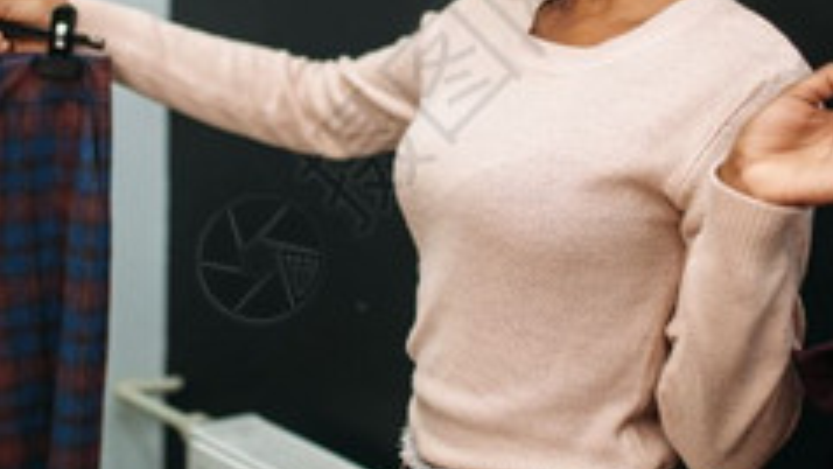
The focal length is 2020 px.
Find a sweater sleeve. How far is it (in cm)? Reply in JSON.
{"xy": [264, 82], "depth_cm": 172.2}
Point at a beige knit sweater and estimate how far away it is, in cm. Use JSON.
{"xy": [551, 222], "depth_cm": 140.6}
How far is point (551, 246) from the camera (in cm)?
141.1
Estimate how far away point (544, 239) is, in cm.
141.1
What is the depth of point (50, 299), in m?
1.782
